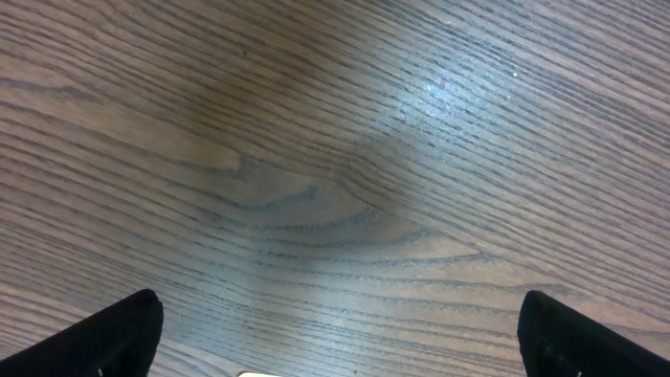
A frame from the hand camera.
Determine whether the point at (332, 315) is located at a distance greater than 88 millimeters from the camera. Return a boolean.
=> true
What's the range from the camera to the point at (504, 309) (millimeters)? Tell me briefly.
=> Looks like 192 millimeters.
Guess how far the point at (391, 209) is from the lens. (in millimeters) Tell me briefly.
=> Around 175 millimeters.
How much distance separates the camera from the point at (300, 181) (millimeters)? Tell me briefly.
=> Maybe 171 millimeters.
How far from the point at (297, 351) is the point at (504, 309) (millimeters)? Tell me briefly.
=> 122 millimeters or so.
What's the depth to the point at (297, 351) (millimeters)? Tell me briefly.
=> That's 202 millimeters.
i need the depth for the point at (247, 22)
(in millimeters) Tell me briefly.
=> About 150 millimeters from the camera.
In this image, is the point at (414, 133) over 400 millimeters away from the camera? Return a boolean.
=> false
